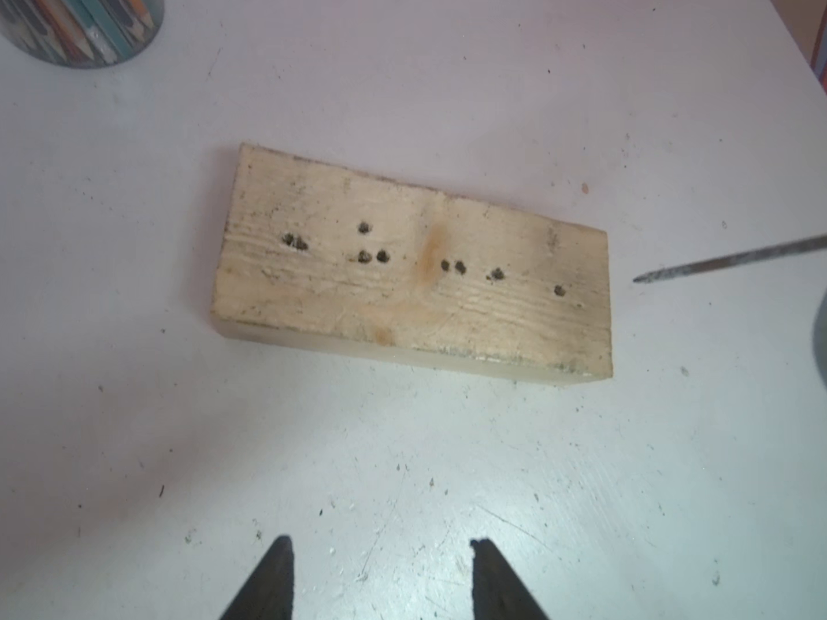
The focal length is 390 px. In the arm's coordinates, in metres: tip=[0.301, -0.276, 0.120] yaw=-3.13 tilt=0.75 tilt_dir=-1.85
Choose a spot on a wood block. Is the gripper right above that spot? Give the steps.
Wood block: pixel (410, 270)
Where the gripper would land: (325, 500)
Error right in the picture: about 0.033 m
Error up in the picture: about 0.102 m
Picture right, in the arm's axes = (cos(yaw), sin(yaw)) = (cos(-3.13), sin(-3.13)) = (-1.000, -0.012)
Picture up, in the arm's axes = (-sin(yaw), cos(yaw)) = (0.012, -1.000)
Move = error right * picture right + error up * picture up = 0.033 * (-1.000, -0.012) + 0.102 * (0.012, -1.000) = (-0.032, -0.102) m
New position = tip + move = (0.301, -0.276) + (-0.032, -0.102) = (0.269, -0.378) m
Distance to move = sqrt((-0.032)^2 + (-0.102)^2) = 0.107 m
Lined up (within 0.02 m)? 0.107 >= 0.02, so no
